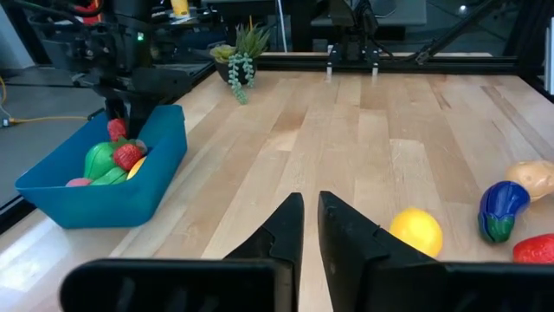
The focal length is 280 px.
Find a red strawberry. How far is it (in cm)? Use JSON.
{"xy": [127, 154], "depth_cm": 34.8}
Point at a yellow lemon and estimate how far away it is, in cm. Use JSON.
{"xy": [414, 226], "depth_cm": 24.0}
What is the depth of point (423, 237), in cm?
23.1
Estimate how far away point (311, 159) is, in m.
0.393
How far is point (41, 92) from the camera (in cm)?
318.6
